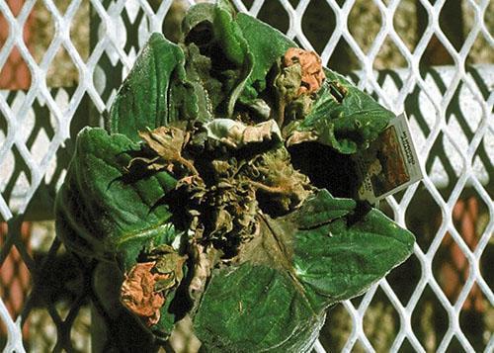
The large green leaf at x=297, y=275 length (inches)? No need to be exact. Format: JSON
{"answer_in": 6}
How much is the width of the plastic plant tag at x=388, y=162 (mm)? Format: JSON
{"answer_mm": 42}
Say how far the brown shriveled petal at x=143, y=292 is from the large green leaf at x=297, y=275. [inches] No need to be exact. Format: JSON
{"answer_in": 4}
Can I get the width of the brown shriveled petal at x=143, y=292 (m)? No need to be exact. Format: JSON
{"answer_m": 0.04}
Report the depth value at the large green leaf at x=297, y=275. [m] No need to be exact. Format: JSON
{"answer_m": 0.79}
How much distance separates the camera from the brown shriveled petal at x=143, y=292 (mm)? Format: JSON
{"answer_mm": 765}
